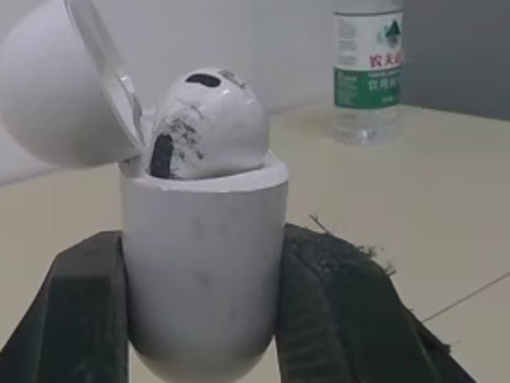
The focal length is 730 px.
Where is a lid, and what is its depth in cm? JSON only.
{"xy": [69, 104], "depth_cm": 8.1}
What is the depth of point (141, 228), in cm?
8.5
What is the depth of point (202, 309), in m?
0.08
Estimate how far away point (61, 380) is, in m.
0.07
